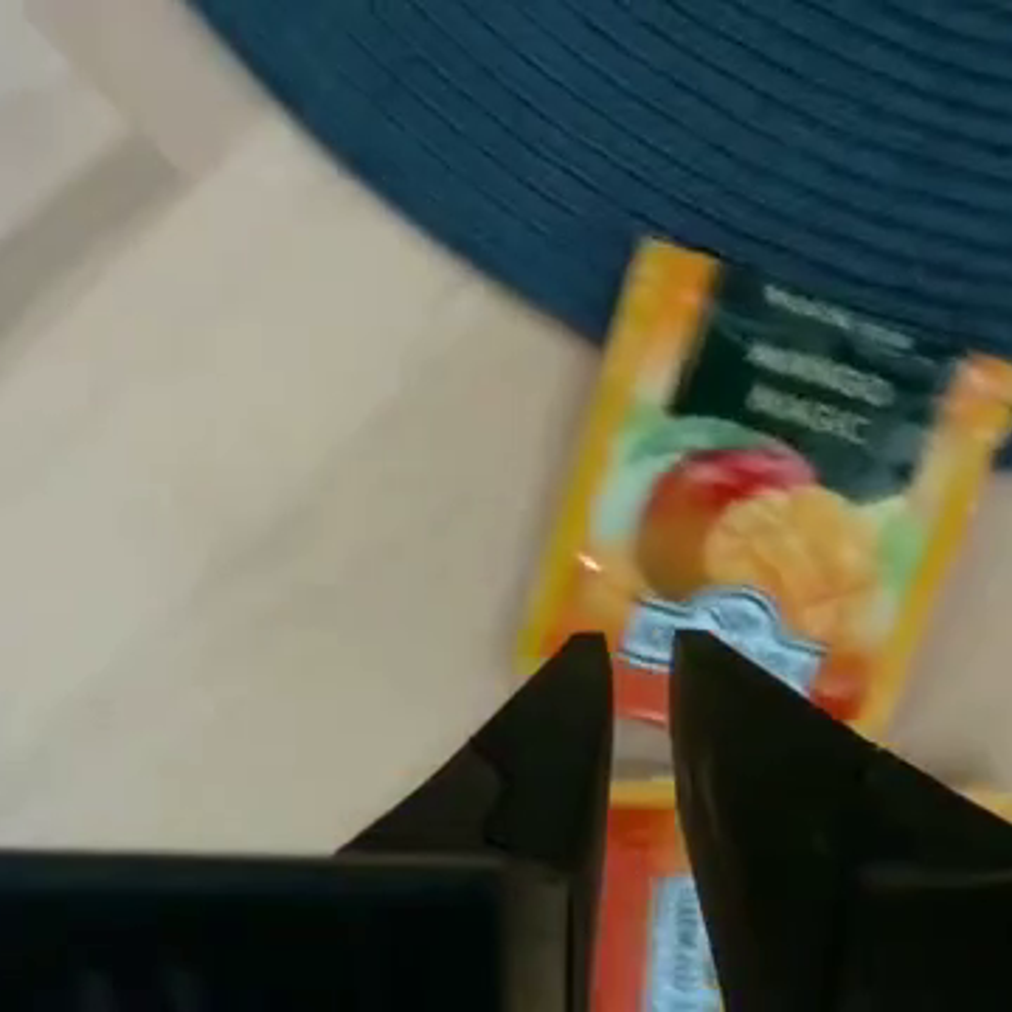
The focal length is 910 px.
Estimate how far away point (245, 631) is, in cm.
15.6
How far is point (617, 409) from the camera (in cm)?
15.4
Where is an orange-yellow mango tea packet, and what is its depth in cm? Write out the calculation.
Location: (794, 434)
Endpoints: (577, 453), (939, 582)
Apparent size = √((939 - 577)² + (582 - 453)²) = 384 px
Actual size ≈ 6.9 cm
Distance from the camera = focal length × actual size / apparent size = 910 × 6.9 / 384 = 16.4 cm
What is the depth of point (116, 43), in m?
0.141
